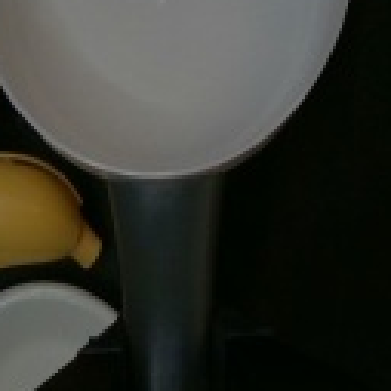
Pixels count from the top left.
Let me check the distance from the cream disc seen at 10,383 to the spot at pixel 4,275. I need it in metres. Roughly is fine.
roughly 0.03 m
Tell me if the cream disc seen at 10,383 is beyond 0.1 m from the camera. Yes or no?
Yes.
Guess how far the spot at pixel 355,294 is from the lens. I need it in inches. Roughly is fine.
Estimated at 8 in.
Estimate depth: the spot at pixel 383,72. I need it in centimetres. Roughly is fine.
Roughly 19 cm.
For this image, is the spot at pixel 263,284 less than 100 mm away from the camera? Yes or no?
No.
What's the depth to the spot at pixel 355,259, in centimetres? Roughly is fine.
About 20 cm.
